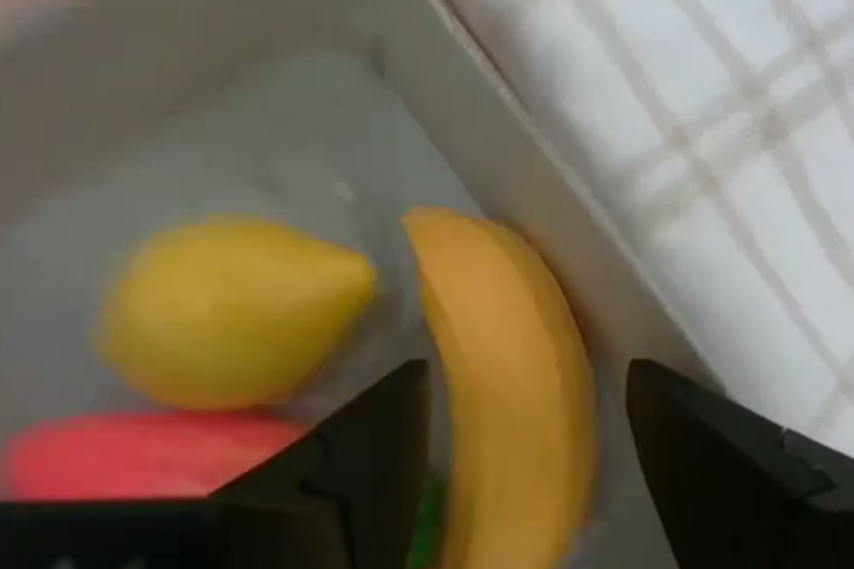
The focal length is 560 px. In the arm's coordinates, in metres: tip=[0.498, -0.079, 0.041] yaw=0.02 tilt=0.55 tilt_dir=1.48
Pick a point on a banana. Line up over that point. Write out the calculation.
Banana: at (506, 381)
Going straight down, the gripper lands at: (531, 389)
Gap right in the picture ≈ -0.005 m
Gap up in the picture ≈ 0.001 m
Picture right, in the arm's axes = (cos(yaw), sin(yaw)) = (cos(0.02), sin(0.02)) = (1.000, 0.020)
Picture up, in the arm's axes = (-sin(yaw), cos(yaw)) = (-0.020, 1.000)
Move = gap right · picture right + gap up · picture up = -0.005 · (1.000, 0.020) + 0.001 · (-0.020, 1.000) = (-0.005, 0.001) m
Target = tip + move = (0.498, -0.079) + (-0.005, 0.001) = (0.493, -0.078) m
Distance to move = √((-0.005)² + 0.001²) = 0.005 m
Lined up before moving (within 0.02 m)? 0.005 < 0.02, so yes
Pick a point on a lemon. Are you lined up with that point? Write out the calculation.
Lemon: at (234, 313)
Going straight down, the gripper lands at: (531, 389)
Gap right in the picture ≈ -0.059 m
Gap up in the picture ≈ 0.014 m
Picture right, in the arm's axes = (cos(yaw), sin(yaw)) = (cos(0.02), sin(0.02)) = (1.000, 0.020)
Picture up, in the arm's axes = (-sin(yaw), cos(yaw)) = (-0.020, 1.000)
Move = gap right · picture right + gap up · picture up = -0.059 · (1.000, 0.020) + 0.014 · (-0.020, 1.000) = (-0.059, 0.013) m
Target = tip + move = (0.498, -0.079) + (-0.059, 0.013) = (0.439, -0.066) m
Distance to move = √((-0.059)² + 0.013²) = 0.060 m
Lined up (within 0.02 m)? 0.060 ≥ 0.02, so no
